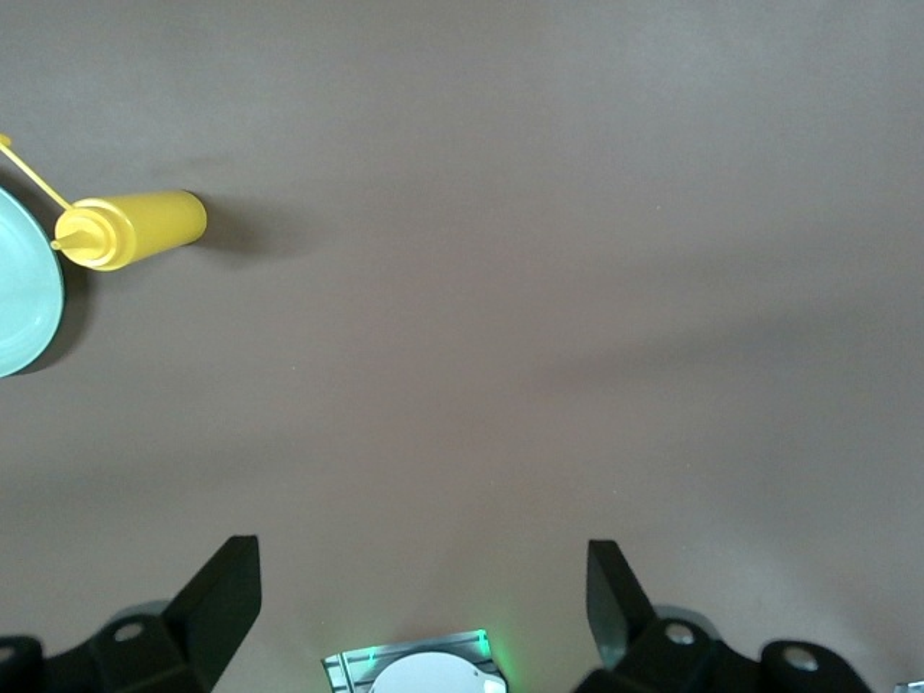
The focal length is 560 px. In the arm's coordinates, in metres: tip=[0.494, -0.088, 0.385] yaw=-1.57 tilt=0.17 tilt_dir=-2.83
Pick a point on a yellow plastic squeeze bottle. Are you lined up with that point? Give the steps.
Yellow plastic squeeze bottle: pixel (104, 234)
Spot straight below the gripper: (429, 300)
Offset right in the image ≈ -0.207 m
Offset up in the image ≈ 0.077 m
Image right, in the arm's axes = (cos(yaw), sin(yaw)) = (cos(-1.57), sin(-1.57)) = (0.001, -1.000)
Image up, in the arm's axes = (-sin(yaw), cos(yaw)) = (1.000, 0.001)
Move = offset right × image right + offset up × image up = -0.207 × (0.001, -1.000) + 0.077 × (1.000, 0.001) = (0.077, 0.207) m
Target = tip + move = (0.494, -0.088) + (0.077, 0.207) = (0.571, 0.119) m
Distance to move = √(0.077² + 0.207²) = 0.221 m
Lined up (within 0.02 m)? 0.221 ≥ 0.02, so no
